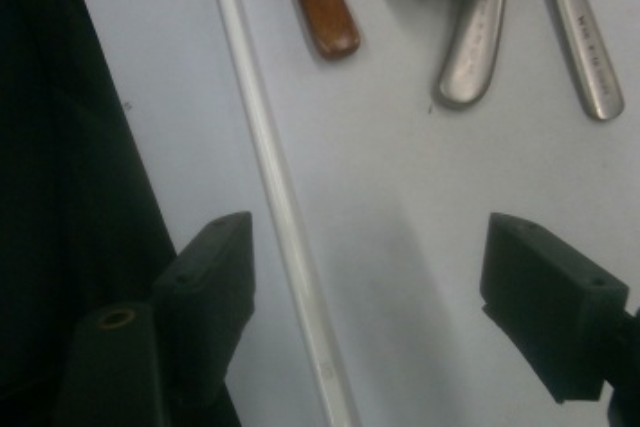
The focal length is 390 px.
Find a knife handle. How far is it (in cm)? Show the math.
Pixel: (334, 35)
Edge pixels: (309, 30), (349, 15)
Size in the image = √((349 − 309)² + (30 − 15)²) = 43 px
Real size ≈ 1.5 cm
Distance from the camera = focal length × real size ÷ size in the image = 390 × 1.5 ÷ 43 = 13.6 cm
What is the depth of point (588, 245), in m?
0.140
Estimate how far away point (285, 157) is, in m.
0.138
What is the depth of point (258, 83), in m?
0.139
